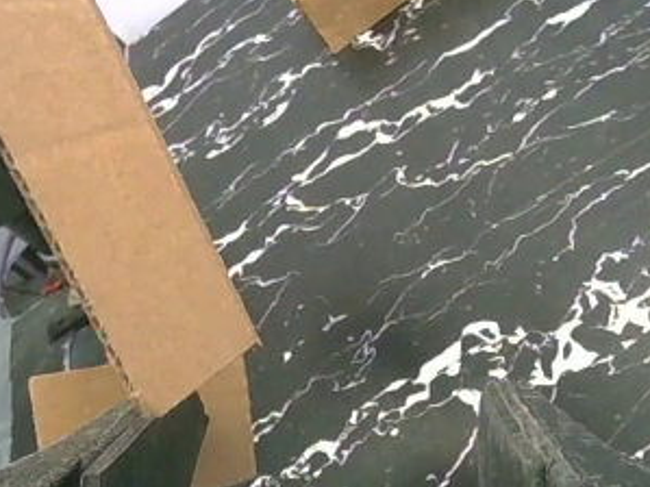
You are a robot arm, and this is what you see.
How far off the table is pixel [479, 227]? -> 0 mm.
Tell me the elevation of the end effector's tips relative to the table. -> 227 mm.
